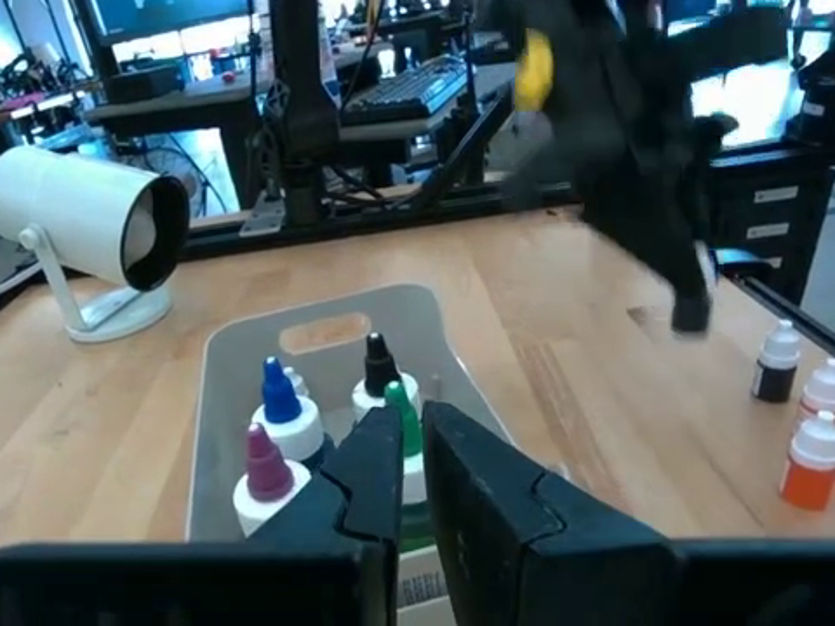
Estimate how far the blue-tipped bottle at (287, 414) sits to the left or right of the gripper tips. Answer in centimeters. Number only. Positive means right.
-3.7
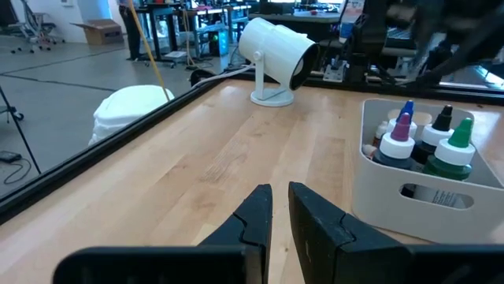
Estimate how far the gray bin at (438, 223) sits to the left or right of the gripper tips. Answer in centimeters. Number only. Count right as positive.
17.0
